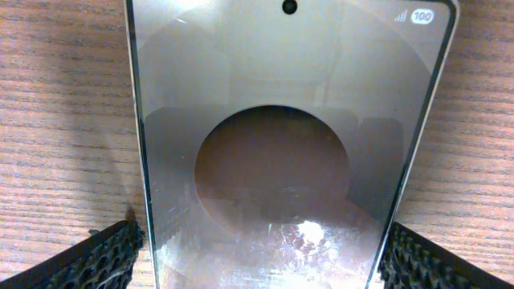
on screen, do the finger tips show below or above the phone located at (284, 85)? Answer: below
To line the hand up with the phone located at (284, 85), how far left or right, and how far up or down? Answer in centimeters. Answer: 0.8 cm right and 5.6 cm up
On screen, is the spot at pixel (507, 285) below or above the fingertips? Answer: below
